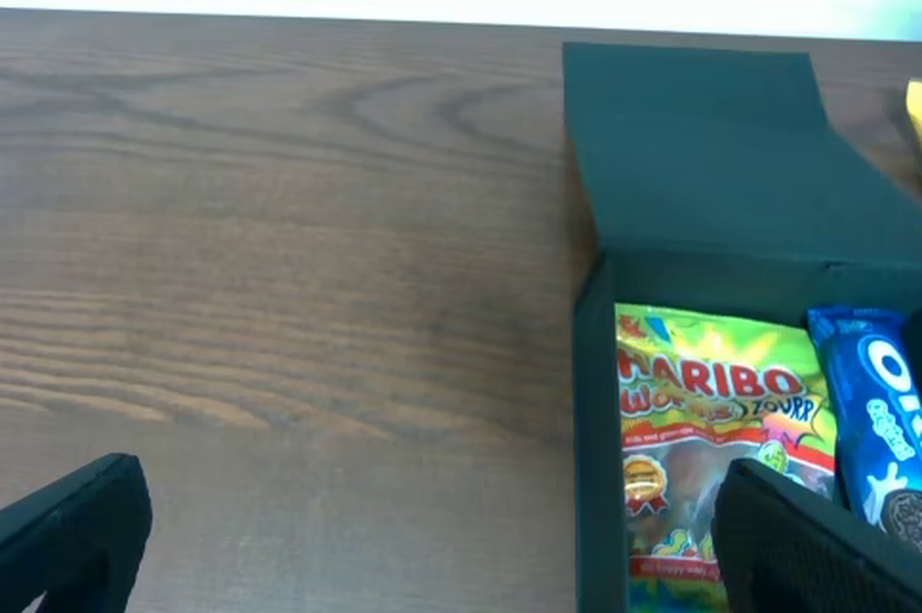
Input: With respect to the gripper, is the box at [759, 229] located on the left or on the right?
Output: Right
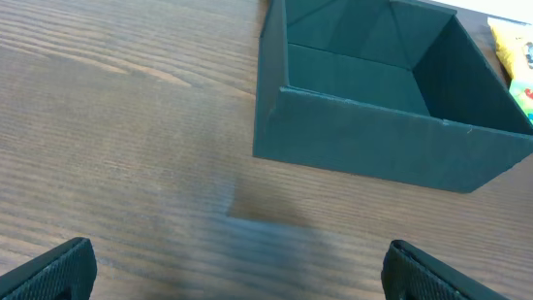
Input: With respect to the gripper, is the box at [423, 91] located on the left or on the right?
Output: Right
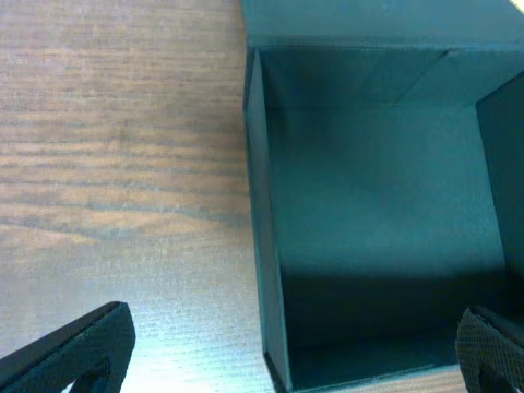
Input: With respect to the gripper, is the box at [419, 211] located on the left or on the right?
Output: Right
